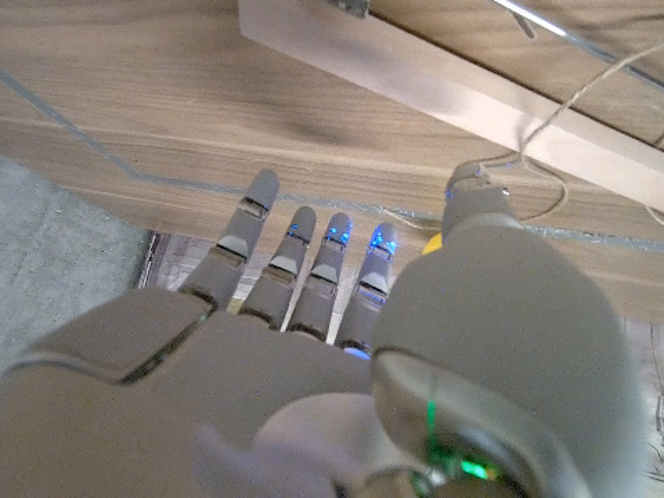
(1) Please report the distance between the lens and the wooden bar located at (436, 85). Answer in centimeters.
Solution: Close to 15.4 centimeters.
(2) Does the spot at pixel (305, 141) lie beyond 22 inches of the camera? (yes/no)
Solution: no
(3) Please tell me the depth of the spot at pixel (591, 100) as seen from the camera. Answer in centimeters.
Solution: I'd estimate 16.0 centimeters.
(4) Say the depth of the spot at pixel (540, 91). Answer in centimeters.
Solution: Roughly 16.2 centimeters from the viewpoint.
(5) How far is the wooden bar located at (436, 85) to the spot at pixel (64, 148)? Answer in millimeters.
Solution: About 424 millimeters, straight-line.
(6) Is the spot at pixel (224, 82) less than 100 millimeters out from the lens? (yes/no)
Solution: no
